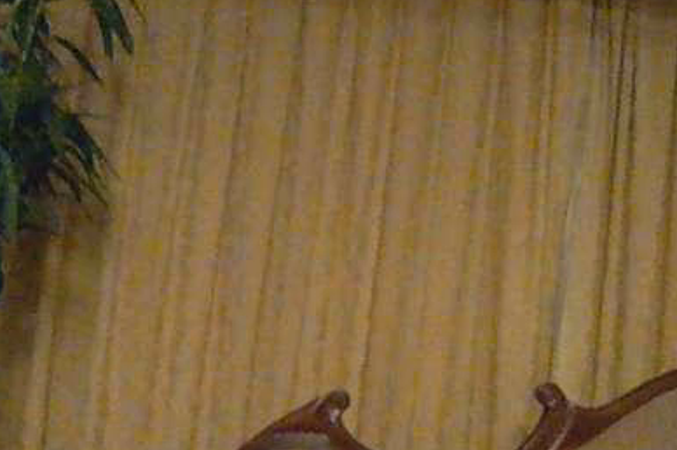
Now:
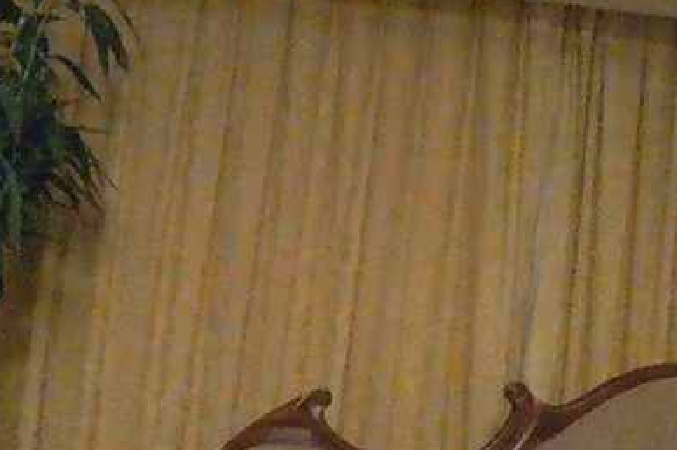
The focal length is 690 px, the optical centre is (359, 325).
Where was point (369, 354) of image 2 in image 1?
[388, 354]
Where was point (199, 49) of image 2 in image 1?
[209, 33]
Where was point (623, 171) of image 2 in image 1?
[658, 158]
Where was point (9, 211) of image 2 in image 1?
[5, 203]
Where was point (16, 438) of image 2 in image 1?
[19, 442]
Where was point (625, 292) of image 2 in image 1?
[660, 286]
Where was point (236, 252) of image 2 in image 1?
[248, 246]
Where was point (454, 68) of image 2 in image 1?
[477, 51]
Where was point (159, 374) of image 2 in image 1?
[168, 374]
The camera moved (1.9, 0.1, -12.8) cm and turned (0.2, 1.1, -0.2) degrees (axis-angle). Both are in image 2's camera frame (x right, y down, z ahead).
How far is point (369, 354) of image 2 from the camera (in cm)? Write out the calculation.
Match in image 1: (388, 354)
Lens distortion: small
Without the rotation = (388, 354) rotated by (-0.2, -1.1, 0.2) degrees = (375, 356)
Shift in x = 375 - 369 = 6 px, too small to triangulate
Depth by eye ≈ 245.4 cm
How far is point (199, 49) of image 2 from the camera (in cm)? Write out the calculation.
Match in image 1: (209, 33)
Lens distortion: small
Without the rotation = (209, 33) rotated by (-0.2, -1.1, 0.2) degrees = (196, 34)
Shift in y = 34 - 49 = -15 px
Pixels from centre = 34 - 325 = -291 px
Depth = (focal length × move down - pixels from centre × move ahead) / shift = (690 × 0.1 - (-291) × (-12.8)) / (-15) = (69 - 3724.8) / (-15) = -3655.8 / (-15) = 243.7 cm
